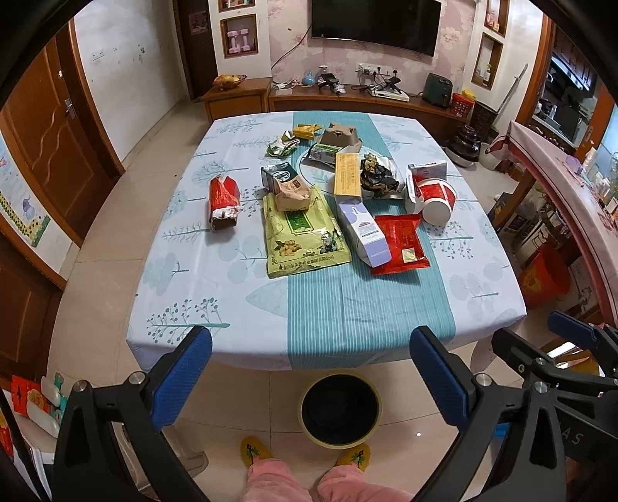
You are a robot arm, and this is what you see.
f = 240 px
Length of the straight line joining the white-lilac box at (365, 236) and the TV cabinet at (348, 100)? 166.6cm
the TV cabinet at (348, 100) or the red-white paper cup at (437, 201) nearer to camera the red-white paper cup
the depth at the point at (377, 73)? 152.3cm
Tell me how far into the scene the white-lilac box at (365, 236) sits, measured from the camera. 30.6cm
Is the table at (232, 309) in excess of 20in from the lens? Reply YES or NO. NO
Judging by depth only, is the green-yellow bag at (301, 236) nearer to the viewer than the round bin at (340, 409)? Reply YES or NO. YES
